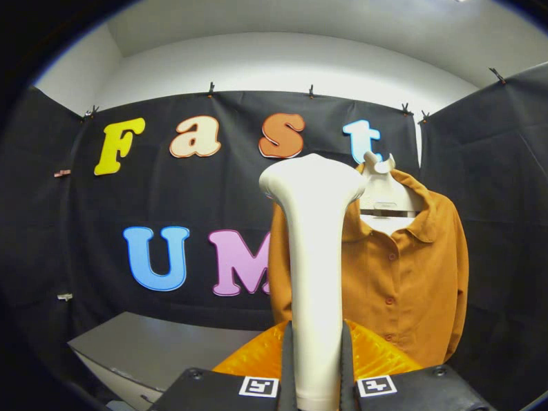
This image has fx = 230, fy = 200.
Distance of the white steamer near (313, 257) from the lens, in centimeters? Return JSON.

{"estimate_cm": 13.2}

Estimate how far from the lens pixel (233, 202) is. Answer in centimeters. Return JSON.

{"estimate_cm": 93.7}

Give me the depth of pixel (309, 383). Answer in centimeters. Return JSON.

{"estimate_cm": 8.5}

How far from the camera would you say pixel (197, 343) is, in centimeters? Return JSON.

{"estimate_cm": 41.9}

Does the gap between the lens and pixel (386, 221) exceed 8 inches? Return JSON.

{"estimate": true}

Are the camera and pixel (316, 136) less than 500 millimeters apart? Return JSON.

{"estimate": false}

